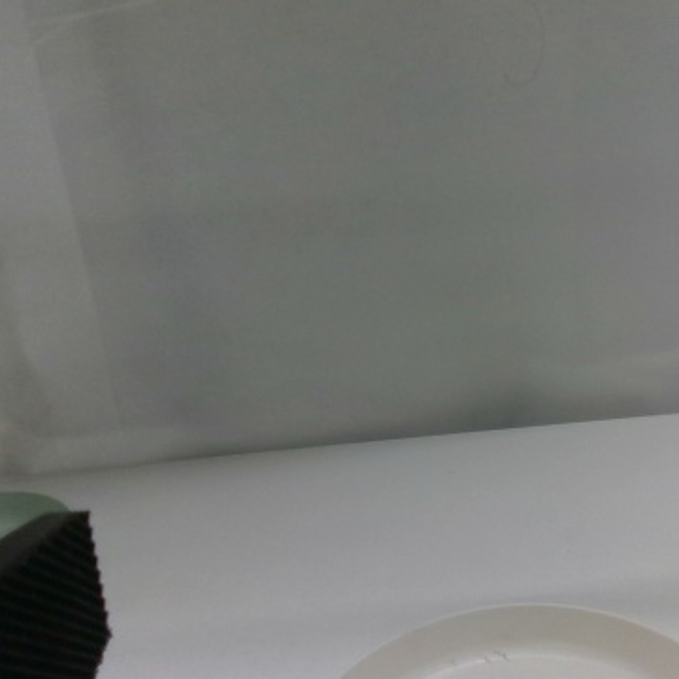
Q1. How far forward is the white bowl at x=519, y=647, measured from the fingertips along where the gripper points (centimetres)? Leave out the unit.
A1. 21.9

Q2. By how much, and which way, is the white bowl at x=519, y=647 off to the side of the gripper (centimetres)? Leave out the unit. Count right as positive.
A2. +3.8

